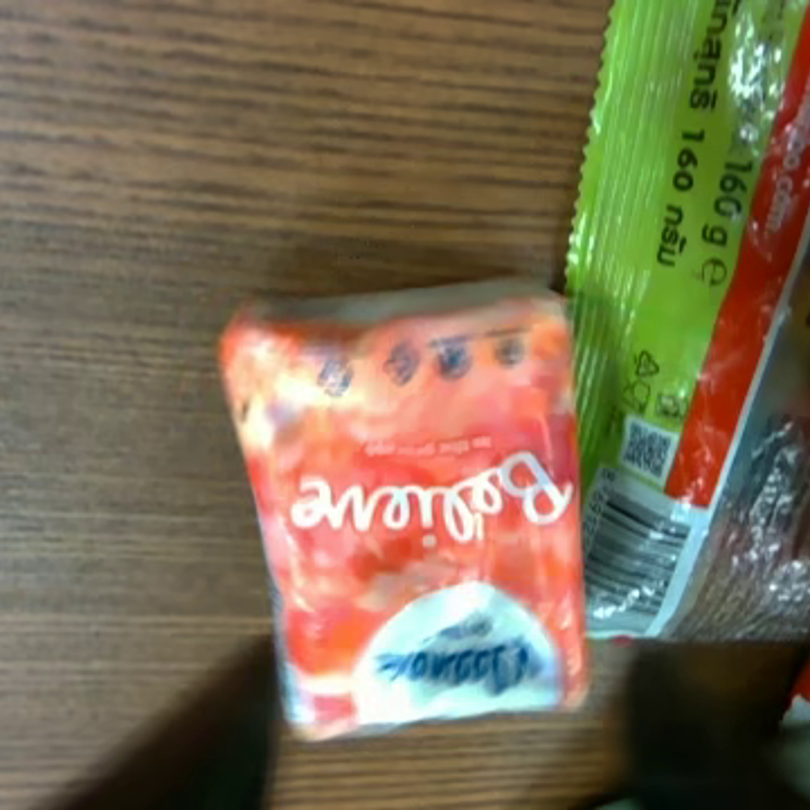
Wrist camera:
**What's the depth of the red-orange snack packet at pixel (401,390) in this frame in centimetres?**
10.5 centimetres

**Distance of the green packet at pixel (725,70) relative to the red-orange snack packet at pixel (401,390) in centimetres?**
6.9 centimetres

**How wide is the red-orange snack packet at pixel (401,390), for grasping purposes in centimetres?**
4.7 centimetres

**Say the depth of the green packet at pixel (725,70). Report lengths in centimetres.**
11.0 centimetres

